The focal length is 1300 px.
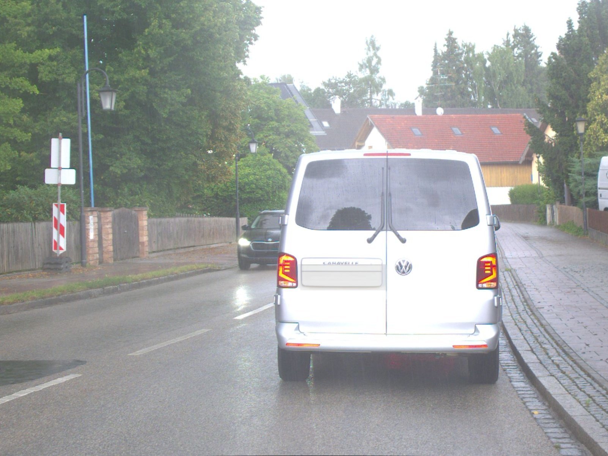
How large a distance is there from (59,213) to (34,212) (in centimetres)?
58

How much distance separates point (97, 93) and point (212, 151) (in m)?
10.3

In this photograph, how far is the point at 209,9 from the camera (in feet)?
122

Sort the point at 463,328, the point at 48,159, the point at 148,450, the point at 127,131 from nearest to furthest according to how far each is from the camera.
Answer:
the point at 148,450, the point at 463,328, the point at 48,159, the point at 127,131

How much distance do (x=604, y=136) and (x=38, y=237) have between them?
1073 inches

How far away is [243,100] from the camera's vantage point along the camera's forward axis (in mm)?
42713

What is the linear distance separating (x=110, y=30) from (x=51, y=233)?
10.4 meters

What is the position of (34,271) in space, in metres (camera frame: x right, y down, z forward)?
(-5.50, 0.89, 26.57)

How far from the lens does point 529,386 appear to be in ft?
32.7

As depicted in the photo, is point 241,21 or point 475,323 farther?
point 241,21

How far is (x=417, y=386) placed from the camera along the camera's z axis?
10.1 metres

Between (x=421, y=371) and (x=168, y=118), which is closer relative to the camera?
(x=421, y=371)

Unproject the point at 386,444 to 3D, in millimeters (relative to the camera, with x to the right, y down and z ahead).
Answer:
(522, 1365, 8289)

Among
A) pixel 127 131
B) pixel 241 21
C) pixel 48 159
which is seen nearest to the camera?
pixel 48 159

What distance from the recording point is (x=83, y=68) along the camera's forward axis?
3519 centimetres

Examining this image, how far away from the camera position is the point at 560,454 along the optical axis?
8.00 meters

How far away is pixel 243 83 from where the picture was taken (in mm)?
41898

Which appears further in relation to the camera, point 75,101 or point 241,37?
point 241,37

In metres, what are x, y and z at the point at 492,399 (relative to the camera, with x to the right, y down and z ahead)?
(1.46, 1.32, 10.11)

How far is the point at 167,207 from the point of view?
4021cm

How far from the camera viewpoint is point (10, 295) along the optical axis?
20.4 m

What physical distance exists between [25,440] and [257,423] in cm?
176

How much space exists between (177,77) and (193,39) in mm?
1159
